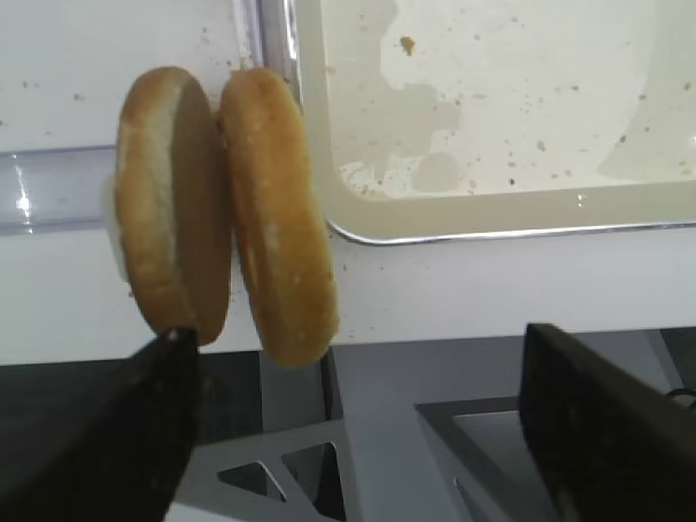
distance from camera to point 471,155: 22.7 cm
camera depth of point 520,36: 20.9 cm
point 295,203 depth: 14.1 cm
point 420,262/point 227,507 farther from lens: Point 227,507
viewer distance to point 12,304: 25.6 cm
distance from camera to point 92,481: 7.7 cm
